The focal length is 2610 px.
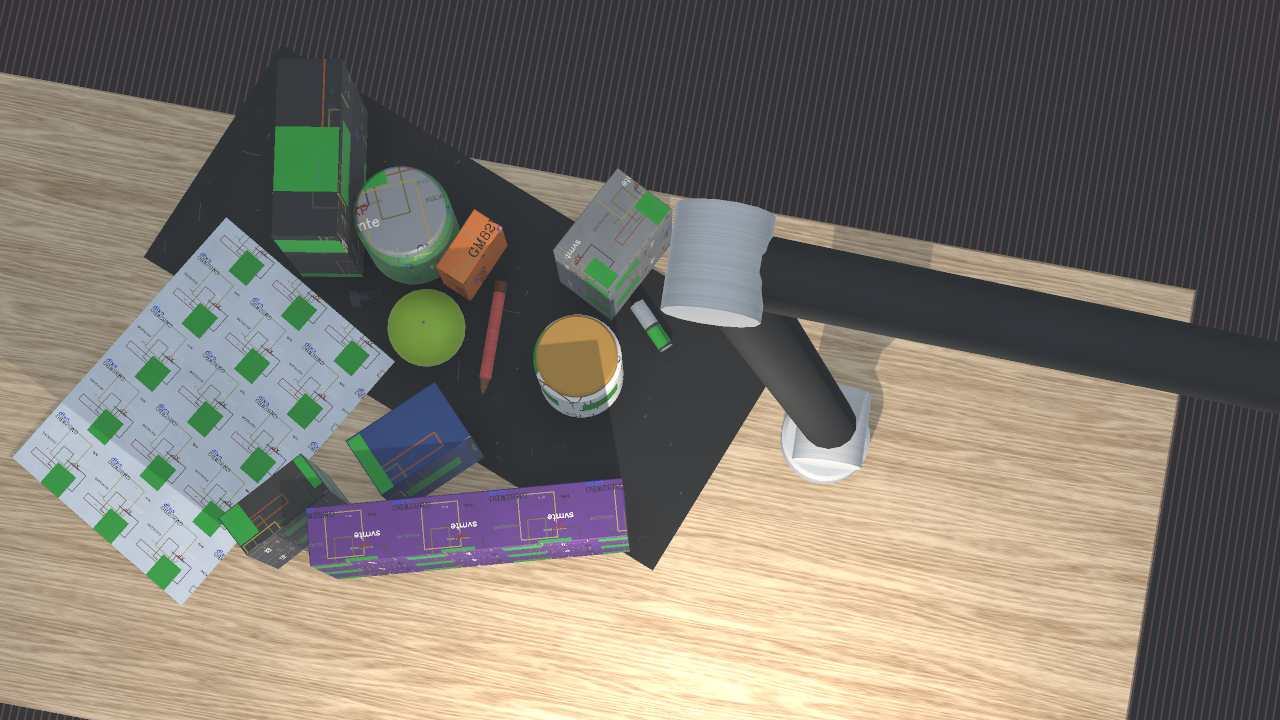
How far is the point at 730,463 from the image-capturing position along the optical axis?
2408 millimetres

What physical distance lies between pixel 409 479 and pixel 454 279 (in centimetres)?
20.4

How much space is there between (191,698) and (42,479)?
9.67 inches

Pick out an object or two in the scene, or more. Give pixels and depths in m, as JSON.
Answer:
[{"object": "jar", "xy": [405, 223], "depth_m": 2.297}]

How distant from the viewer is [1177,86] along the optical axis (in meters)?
3.266

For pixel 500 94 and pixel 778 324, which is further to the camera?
pixel 500 94

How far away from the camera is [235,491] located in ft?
7.890

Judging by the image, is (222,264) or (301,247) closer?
(301,247)

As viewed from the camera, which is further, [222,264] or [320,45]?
[320,45]

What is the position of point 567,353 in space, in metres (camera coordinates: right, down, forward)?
(-0.063, -0.006, 2.281)

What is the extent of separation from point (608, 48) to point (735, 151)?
20.7 centimetres

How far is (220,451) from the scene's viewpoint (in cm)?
241.0

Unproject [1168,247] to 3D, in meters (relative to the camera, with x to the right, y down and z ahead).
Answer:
(0.656, -0.140, 3.237)

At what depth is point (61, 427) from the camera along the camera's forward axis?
2414 millimetres

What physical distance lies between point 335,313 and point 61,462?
28.7 cm

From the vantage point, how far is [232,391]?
2418 mm

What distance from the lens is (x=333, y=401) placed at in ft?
7.927

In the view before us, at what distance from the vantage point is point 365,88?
3273 mm
